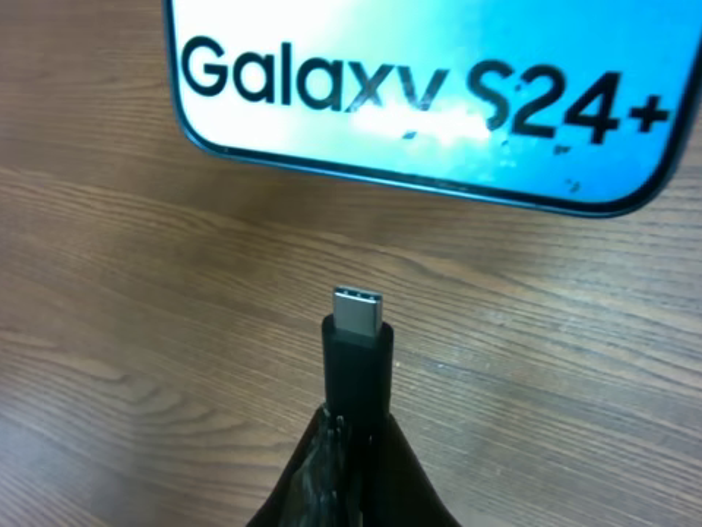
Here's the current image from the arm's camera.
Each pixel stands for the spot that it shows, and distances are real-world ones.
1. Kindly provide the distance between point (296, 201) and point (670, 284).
around 11.2 inches
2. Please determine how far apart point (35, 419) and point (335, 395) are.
around 19.6 inches
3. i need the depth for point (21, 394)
around 18.7 inches
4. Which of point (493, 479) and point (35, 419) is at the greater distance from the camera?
point (35, 419)
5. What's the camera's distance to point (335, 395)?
around 3.4 inches
